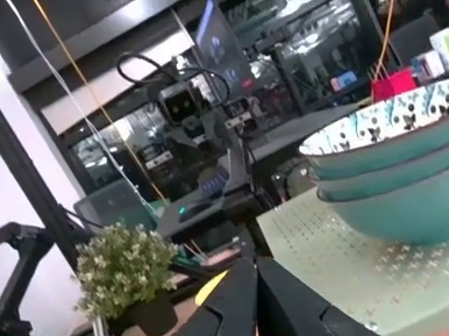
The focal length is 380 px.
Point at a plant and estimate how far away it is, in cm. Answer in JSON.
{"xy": [126, 257], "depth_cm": 63.0}
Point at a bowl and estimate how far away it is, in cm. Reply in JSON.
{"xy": [418, 130], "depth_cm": 17.8}
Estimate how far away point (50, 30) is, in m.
3.437
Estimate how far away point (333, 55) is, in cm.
363.8
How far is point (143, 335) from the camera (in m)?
0.738
